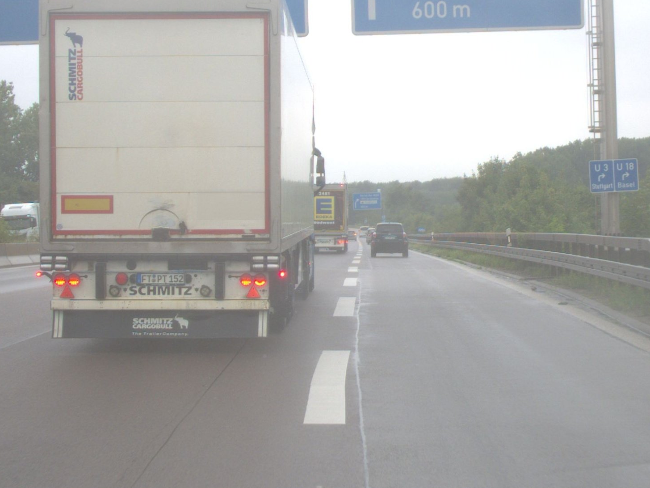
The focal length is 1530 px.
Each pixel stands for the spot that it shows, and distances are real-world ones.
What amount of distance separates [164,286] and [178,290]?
15cm

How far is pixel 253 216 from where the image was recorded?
15.4 meters

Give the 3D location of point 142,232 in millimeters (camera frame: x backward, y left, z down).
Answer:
(-15430, 1843, -116)

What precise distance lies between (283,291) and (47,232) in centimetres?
338

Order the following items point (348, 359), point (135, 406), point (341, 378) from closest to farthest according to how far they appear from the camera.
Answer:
point (135, 406) < point (341, 378) < point (348, 359)

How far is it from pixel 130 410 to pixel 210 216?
3930mm

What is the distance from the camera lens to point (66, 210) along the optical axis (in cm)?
1544

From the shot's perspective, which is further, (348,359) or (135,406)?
(348,359)

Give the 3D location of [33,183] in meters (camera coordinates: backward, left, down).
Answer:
(-15.40, 2.93, -0.61)

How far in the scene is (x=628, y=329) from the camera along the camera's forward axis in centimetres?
2040

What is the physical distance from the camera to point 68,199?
15.4m

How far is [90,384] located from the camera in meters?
13.5

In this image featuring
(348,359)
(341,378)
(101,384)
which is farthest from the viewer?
(348,359)

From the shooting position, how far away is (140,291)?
15.5 meters

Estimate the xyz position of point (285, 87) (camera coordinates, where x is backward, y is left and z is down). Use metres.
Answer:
(-15.32, 0.40, -1.55)

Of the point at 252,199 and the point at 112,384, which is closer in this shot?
the point at 112,384

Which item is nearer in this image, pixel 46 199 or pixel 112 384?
pixel 112 384

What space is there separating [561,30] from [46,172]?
2809 cm

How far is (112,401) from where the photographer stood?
41.0ft

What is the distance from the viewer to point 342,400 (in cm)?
1249

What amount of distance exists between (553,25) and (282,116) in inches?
996

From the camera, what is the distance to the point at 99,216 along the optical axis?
15.4m

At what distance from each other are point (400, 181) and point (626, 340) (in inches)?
214
